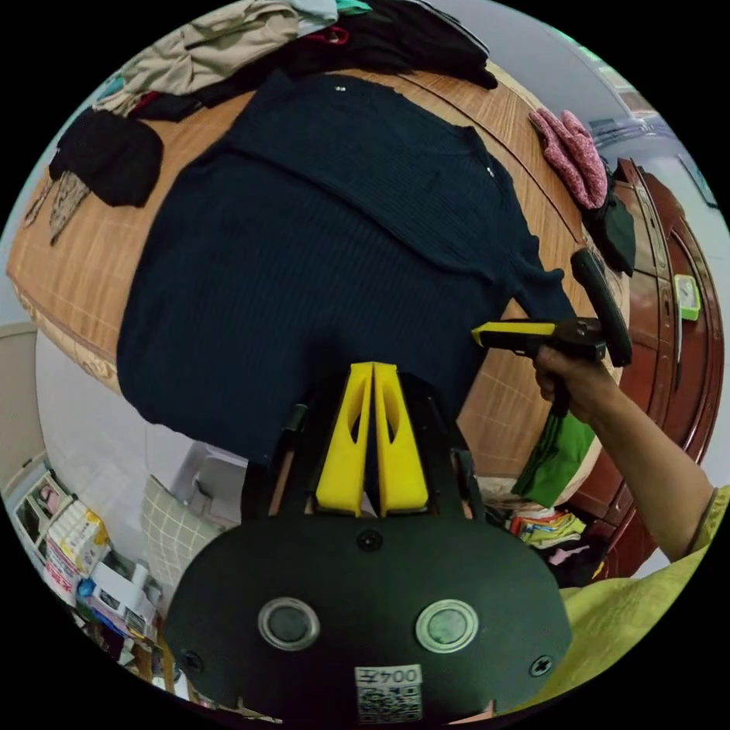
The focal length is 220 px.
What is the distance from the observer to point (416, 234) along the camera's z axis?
0.967 feet

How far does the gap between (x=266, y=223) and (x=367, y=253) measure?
14.1 cm

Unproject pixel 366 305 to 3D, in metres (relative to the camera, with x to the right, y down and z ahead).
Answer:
(0.002, -0.079, 0.287)

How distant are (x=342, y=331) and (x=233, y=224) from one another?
0.21 m

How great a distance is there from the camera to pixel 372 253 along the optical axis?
0.920 ft

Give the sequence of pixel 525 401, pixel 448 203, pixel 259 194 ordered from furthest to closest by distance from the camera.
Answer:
pixel 525 401 → pixel 448 203 → pixel 259 194

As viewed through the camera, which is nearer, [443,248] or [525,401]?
[443,248]

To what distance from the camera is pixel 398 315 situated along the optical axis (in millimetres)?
302

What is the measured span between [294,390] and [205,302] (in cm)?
16.3

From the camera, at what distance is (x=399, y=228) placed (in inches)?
11.28

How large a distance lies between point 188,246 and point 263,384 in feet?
0.70

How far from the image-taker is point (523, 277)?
0.37m

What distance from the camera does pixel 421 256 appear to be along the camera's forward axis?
301 mm

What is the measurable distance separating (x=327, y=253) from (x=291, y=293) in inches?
2.78

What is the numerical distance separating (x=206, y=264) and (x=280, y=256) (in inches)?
3.84

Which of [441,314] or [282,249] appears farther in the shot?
[441,314]

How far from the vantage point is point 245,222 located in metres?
0.22

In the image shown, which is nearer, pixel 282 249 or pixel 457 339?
pixel 282 249

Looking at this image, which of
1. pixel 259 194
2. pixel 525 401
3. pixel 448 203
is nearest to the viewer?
pixel 259 194

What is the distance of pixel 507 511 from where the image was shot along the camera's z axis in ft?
1.99

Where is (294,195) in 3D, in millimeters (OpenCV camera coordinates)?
(-96, -230, 238)

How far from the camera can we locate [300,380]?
276 millimetres

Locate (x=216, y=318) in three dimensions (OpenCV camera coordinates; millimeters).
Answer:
(-185, -59, 233)
